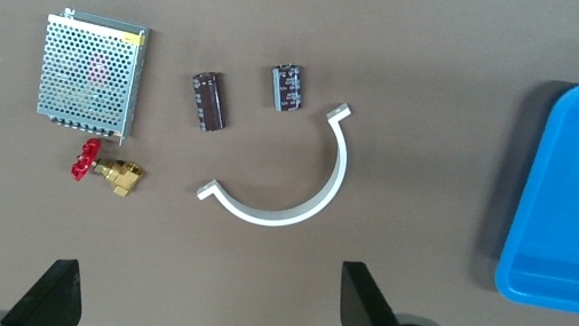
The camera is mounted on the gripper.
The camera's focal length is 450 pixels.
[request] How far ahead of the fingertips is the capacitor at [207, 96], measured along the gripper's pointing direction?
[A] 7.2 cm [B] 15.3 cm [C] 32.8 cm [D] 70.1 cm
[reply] [C] 32.8 cm
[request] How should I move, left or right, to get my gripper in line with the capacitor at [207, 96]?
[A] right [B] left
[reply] [B] left
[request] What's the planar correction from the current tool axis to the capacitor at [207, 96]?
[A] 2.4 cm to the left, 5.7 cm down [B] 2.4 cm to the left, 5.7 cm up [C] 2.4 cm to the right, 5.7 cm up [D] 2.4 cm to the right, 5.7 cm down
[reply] [B] 2.4 cm to the left, 5.7 cm up
